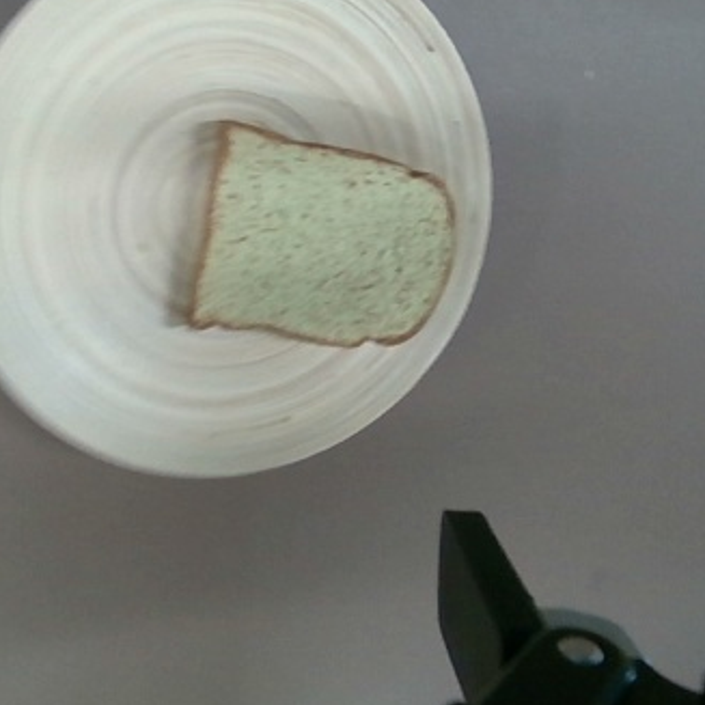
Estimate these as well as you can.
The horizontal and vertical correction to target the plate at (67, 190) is 3.3 inches left and 2.6 inches up.
